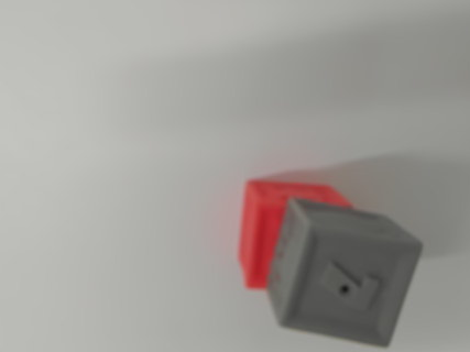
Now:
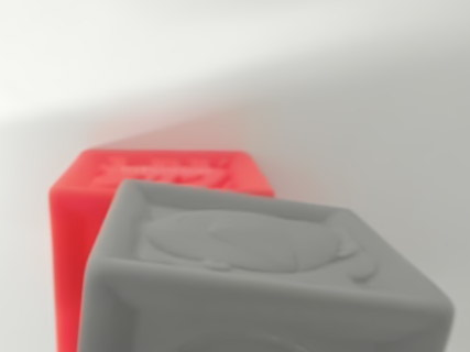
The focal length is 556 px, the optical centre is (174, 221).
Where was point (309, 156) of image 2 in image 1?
[361, 190]
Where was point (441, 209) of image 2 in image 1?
[426, 221]
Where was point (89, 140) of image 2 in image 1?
[251, 175]
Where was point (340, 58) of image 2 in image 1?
[380, 143]
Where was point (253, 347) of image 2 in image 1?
[356, 253]
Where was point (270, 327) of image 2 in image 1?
[362, 247]
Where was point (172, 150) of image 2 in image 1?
[292, 182]
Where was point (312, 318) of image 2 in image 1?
[375, 245]
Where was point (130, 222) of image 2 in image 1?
[307, 212]
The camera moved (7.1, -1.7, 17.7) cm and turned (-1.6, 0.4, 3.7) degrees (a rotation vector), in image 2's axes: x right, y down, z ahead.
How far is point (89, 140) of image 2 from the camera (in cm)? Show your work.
Same point in image 1: (251, 175)
Lens distortion: small
Corrected for the turn = (251, 175) rotated by (1.6, -0.4, -3.7) degrees = (244, 155)
Parallax in x = 244 − 89 = 155 px
Pixels from centre = 244 − 174 = 70 px
Depth = (focal length × move right − pixels from centre × move ahead) / parallax = (556 × 7.1 − 70 × 17.7) / 155 = (3947.6 − 1239) / 155 = 2708.6 / 155 = 17.5 cm
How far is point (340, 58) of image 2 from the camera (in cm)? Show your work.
Same point in image 1: (380, 143)
Lens distortion: small
Corrected for the turn = (380, 143) rotated by (1.6, -0.4, -3.7) degrees = (371, 114)
Parallax in y = 114 − 58 = 56 px
Pixels from centre = 114 − 221 = -107 px
Depth = (focal length × move down − pixels from centre × move ahead) / parallax = (556 × (-1.7) − (-107) × 17.7) / 56 = (-945.2 − (-1893.9)) / 56 = 948.7 / 56 = 16.9 cm
